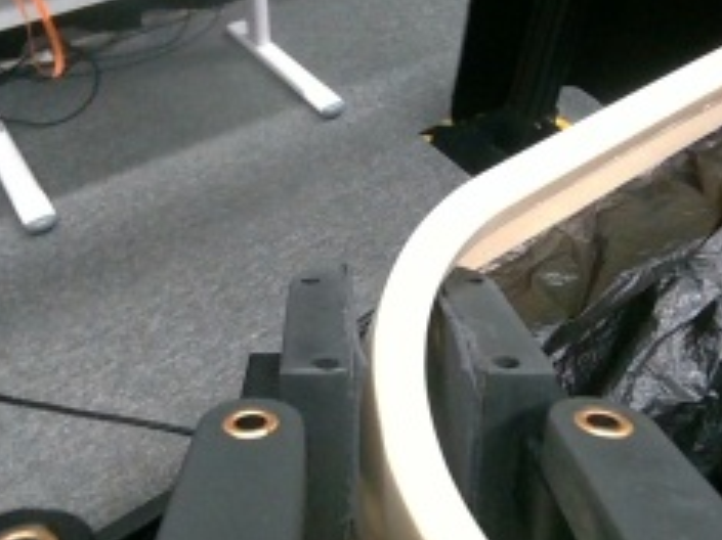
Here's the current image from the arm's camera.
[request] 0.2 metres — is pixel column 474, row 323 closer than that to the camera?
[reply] yes
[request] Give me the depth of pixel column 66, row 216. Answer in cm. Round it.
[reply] Its depth is about 140 centimetres.
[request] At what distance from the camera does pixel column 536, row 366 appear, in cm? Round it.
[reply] Close to 8 centimetres.
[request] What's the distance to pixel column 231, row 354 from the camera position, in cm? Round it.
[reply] I'd estimate 119 centimetres.
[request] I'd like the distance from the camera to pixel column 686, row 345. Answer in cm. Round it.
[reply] 11 centimetres.
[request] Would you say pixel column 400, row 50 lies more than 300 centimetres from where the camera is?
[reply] no
